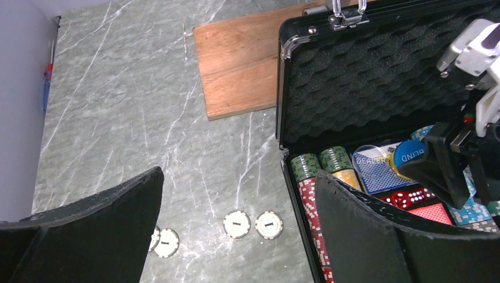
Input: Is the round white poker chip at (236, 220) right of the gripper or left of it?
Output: Left
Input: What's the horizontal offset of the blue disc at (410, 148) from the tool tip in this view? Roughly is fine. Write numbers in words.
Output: Twenty-three centimetres right
